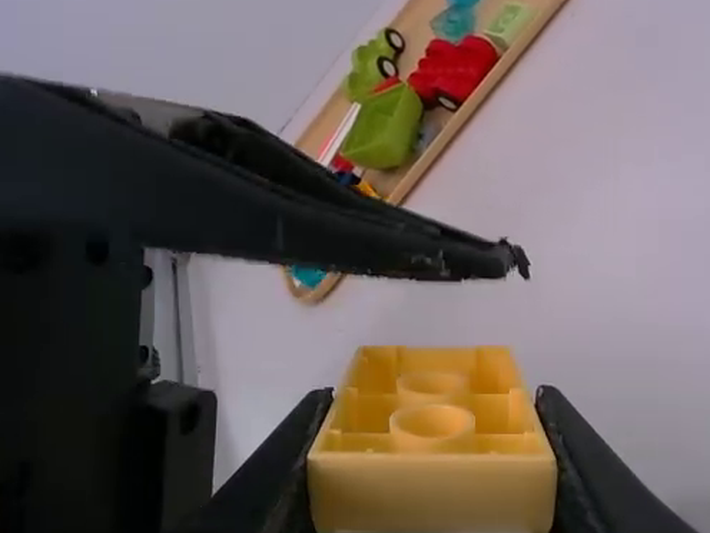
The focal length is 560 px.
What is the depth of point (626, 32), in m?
0.383
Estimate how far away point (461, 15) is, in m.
0.541
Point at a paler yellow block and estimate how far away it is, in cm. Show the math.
Position in the image: (431, 444)
Endpoints: (315, 440), (547, 442)
Size in the image = sqrt((547 - 315)^2 + (442 - 440)^2) = 232 px
Real size ≈ 3.2 cm
Distance from the camera = focal length * real size / size in the image = 560 * 3.2 / 232 = 7.7 cm
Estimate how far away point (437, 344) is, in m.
0.354
